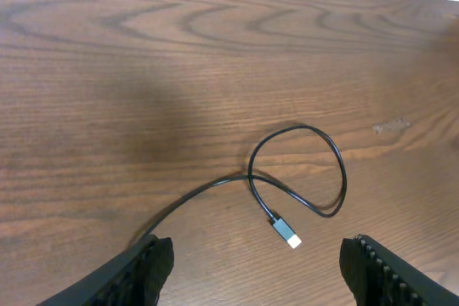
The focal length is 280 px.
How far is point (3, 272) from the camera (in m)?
0.230
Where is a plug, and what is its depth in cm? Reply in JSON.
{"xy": [286, 232], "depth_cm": 31.6}
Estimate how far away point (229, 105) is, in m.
0.363
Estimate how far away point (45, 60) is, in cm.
30.5
